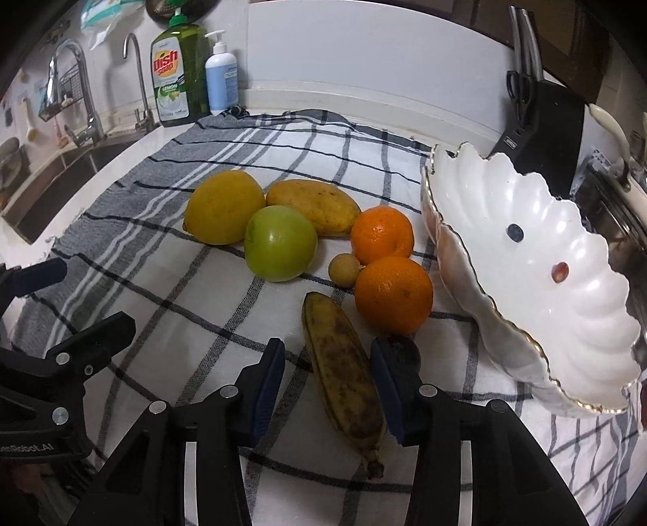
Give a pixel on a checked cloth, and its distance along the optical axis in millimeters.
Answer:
[170,291], 156 millimeters

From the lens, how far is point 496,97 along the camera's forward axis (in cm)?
28.5

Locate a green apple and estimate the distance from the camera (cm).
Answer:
(280, 243), 14.1 cm

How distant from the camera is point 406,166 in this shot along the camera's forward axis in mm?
288

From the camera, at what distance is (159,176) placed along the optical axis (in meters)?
0.24

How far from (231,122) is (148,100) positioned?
0.28 metres

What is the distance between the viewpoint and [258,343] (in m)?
0.14

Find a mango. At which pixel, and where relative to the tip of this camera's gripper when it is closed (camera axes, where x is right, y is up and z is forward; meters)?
[313, 206], offset (-0.010, 0.087, 0.044)

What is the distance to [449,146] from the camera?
14.81 inches

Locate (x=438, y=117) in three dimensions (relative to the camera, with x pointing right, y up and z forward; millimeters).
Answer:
(207, 298, 356)

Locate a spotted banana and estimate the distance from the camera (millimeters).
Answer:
(344, 376), 109 millimeters

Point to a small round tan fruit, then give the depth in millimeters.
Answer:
(344, 270), 160 millimeters

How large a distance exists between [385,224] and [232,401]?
13.4 centimetres

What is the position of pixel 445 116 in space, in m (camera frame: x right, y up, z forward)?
(0.221, 0.301, 0.353)

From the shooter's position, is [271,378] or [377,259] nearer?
[271,378]

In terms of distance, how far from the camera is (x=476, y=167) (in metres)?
0.21

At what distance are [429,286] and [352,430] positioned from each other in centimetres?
8.8

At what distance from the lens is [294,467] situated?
101 mm

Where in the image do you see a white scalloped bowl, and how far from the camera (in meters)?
[526, 308], 0.171 meters

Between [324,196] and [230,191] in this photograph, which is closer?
[230,191]

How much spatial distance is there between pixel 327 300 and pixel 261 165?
0.20m

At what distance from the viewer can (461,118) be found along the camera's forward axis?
1.142 feet

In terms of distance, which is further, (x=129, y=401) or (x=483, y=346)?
(x=483, y=346)
